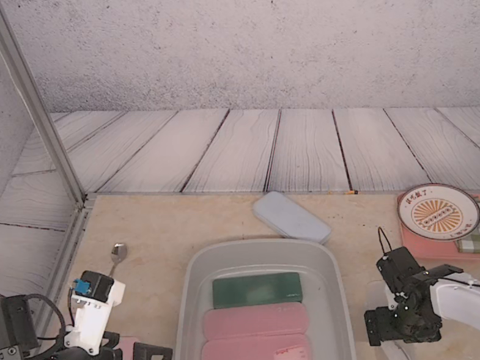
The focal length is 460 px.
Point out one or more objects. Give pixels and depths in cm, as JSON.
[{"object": "round patterned plate", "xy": [431, 211], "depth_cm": 117.8}, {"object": "silver spoon", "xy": [118, 250], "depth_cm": 110.1}]
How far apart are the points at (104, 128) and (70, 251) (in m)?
0.316
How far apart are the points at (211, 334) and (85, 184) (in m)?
0.582
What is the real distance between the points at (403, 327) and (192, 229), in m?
0.578
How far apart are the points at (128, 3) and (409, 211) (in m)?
0.798
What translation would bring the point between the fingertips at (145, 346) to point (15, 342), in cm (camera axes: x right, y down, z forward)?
-8.3, -4.8, -17.1
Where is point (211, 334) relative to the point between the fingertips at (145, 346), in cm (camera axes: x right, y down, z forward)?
4.5, 6.1, 33.6
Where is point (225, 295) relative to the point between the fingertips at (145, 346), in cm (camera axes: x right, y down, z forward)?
7.1, -1.4, 38.4
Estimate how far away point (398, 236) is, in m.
1.135
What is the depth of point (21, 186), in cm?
100.6
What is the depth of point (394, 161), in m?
1.197
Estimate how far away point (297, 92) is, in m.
1.051
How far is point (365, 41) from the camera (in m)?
0.956
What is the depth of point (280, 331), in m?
0.968
